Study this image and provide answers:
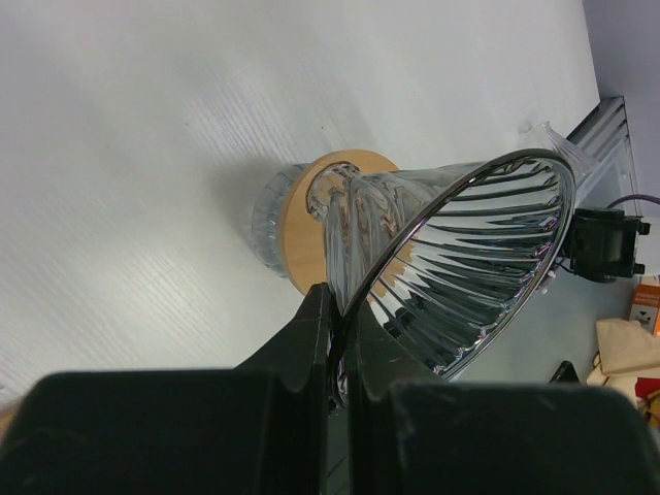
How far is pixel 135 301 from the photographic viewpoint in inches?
12.62

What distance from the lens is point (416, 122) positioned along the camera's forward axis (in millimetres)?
446

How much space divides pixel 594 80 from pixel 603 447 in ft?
2.51

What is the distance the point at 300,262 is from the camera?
275 mm

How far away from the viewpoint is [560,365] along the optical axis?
707mm

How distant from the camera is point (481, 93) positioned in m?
0.49

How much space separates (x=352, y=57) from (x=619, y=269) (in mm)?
383

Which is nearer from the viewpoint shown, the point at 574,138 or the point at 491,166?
the point at 491,166

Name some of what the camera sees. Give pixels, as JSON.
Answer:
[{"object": "clear ribbed glass dripper", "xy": [464, 268]}]

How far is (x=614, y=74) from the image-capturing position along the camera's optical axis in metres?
0.66

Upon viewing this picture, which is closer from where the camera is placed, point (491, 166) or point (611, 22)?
point (491, 166)

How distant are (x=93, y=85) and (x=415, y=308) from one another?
27.0 centimetres

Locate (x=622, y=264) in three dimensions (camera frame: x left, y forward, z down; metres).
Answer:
(-0.330, 0.459, 0.019)

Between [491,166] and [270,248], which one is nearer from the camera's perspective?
[491,166]

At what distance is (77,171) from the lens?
28.6 cm

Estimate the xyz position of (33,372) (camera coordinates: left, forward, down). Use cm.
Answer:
(22.1, 29.1, 9.1)

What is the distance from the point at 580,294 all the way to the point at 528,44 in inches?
17.00

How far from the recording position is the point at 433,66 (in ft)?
1.46
